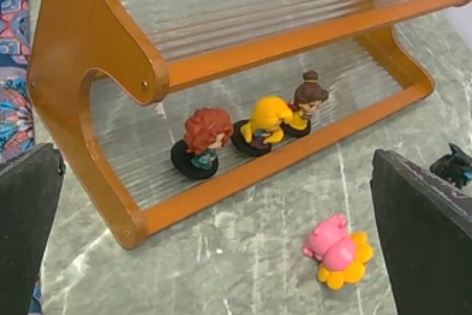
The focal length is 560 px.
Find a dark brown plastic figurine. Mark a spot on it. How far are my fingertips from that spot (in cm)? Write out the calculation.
Where the fingertips would meet: at (214, 159), depth ≈ 14.9 cm
Dark brown plastic figurine: at (313, 93), depth ≈ 57.1 cm
Forward = object depth - fingertip depth = 57.1 - 14.9 = 42.2 cm
Right of the fingertips ≈ 8.4 cm
Down from the fingertips ≈ -1.8 cm
Straight-line distance = √(forward² + right² + down²) = √(42.2² + 8.4² + (-1.8)²) = 43.1 cm
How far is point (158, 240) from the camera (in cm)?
47.2
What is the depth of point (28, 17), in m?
0.57
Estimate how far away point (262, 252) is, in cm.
50.4
